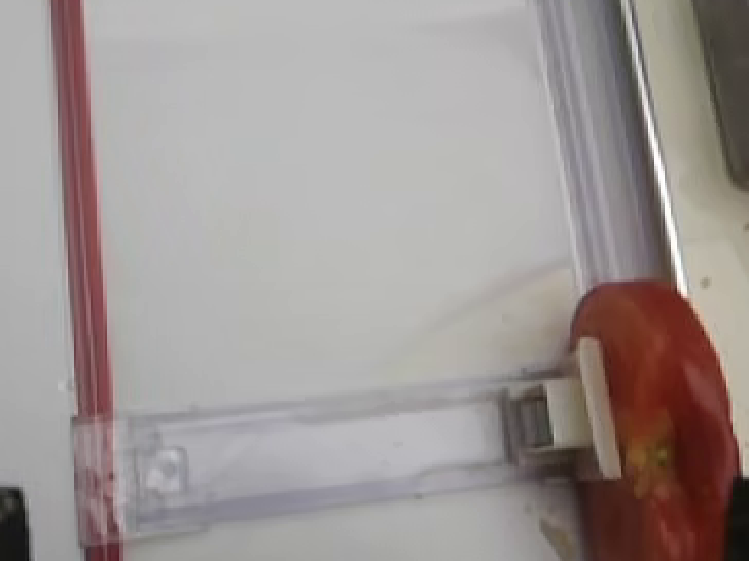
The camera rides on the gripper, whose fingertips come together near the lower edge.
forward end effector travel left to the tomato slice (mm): 123
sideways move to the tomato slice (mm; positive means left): -74
